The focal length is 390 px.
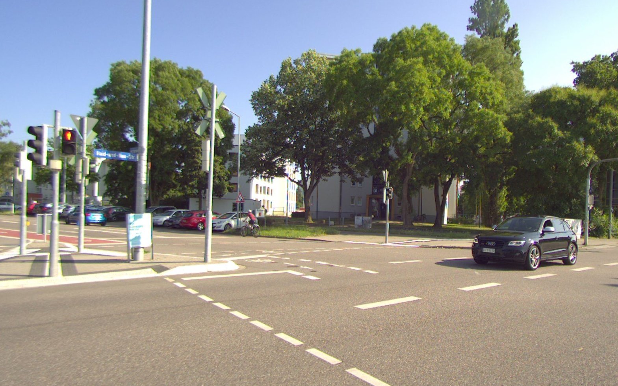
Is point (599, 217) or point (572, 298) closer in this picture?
point (572, 298)

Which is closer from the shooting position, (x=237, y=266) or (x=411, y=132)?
(x=237, y=266)

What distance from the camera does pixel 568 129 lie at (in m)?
27.7

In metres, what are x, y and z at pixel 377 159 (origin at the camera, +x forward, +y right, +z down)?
(39.03, 6.94, -3.20)

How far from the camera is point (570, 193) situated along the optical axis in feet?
98.4

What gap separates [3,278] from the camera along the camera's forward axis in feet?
26.9

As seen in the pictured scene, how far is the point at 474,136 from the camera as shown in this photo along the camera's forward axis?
34.1m

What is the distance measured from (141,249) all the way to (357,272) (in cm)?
710

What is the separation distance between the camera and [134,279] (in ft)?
27.2

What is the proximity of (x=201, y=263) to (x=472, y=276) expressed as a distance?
6.81 meters

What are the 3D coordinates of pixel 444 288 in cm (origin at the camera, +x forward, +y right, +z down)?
(776, 280, 189)

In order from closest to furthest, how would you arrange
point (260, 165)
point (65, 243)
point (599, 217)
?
1. point (65, 243)
2. point (599, 217)
3. point (260, 165)

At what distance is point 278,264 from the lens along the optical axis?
429 inches

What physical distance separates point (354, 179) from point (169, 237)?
101 feet

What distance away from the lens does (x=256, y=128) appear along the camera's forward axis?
4107 cm

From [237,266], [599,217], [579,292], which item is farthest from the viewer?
[599,217]

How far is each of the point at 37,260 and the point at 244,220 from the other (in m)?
20.8

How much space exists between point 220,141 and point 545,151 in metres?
45.2

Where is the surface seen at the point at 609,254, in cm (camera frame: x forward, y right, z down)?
(1636, 1348, 263)

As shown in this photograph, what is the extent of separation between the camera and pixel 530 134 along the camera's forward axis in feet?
91.8

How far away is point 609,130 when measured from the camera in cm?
2577

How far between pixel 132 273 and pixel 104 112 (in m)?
50.6
